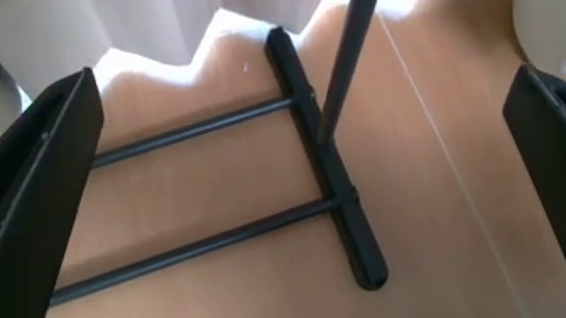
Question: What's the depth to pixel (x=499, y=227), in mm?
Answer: 799

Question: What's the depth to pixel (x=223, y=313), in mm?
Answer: 741

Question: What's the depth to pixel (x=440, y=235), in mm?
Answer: 789

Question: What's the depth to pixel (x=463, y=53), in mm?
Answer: 896

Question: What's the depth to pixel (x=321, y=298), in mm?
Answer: 753

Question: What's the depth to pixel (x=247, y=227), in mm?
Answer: 768

